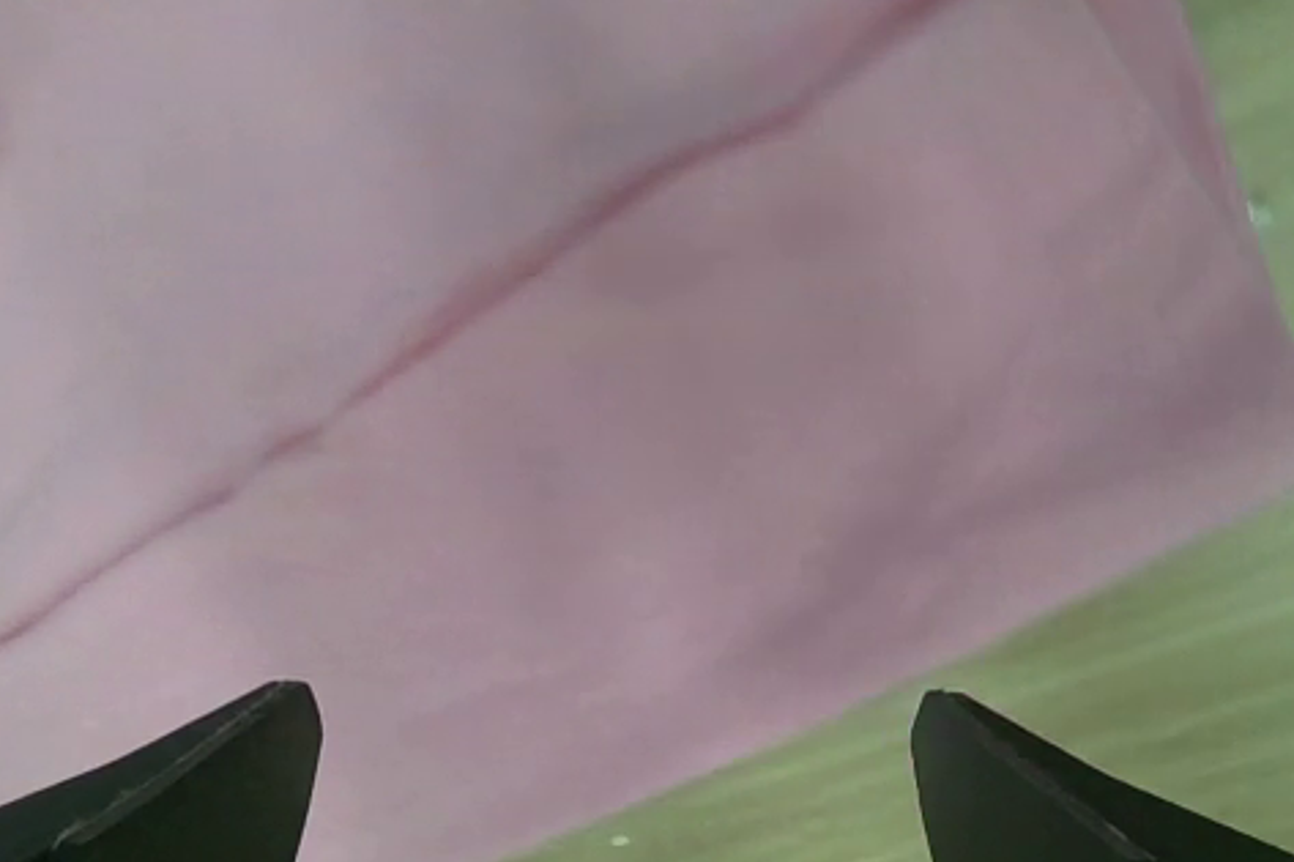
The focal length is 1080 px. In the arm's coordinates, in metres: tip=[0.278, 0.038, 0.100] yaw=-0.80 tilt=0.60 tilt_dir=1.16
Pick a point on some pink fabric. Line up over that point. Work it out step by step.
Pink fabric: at (597, 348)
Going straight down, the gripper lands at: (718, 538)
Offset right in the picture: about -0.027 m
Offset up in the picture: about 0.040 m
Picture right, in the arm's axes = (cos(yaw), sin(yaw)) = (cos(-0.80), sin(-0.80)) = (0.697, -0.717)
Picture up, in the arm's axes = (-sin(yaw), cos(yaw)) = (0.717, 0.697)
Move = offset right * picture right + offset up * picture up = -0.027 * (0.697, -0.717) + 0.040 * (0.717, 0.697) = (0.010, 0.047) m
New position = tip + move = (0.278, 0.038) + (0.010, 0.047) = (0.288, 0.085) m
Distance to move = sqrt(0.010^2 + 0.047^2) = 0.048 m
Lined up before the move (within 0.02 m)? 0.048 >= 0.02, so no
